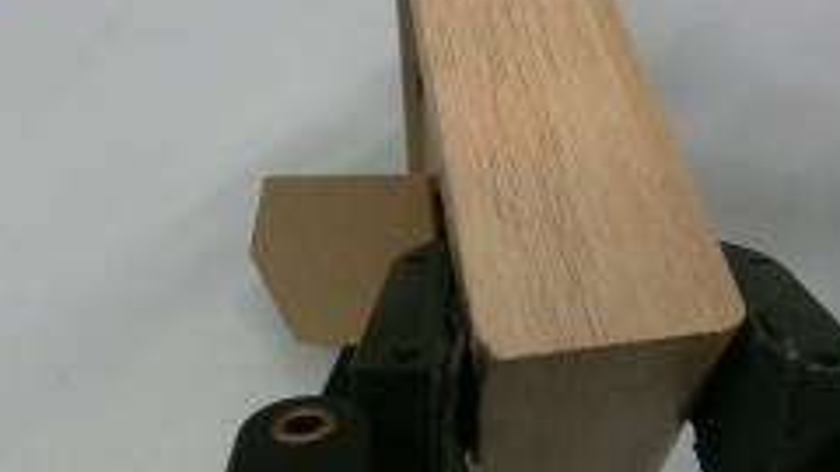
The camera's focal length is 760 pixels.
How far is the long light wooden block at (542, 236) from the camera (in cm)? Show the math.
True span ≈ 2.4 cm
Edge pixels: (453, 246), (704, 219)
Span in pixels = √((704 - 453)² + (246 - 219)²) = 252 px
Depth = focal length × true span / span in pixels = 760 × 2.4 / 252 = 7.2 cm
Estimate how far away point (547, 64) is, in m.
0.084
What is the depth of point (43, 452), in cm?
19.9
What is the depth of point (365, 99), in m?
0.268
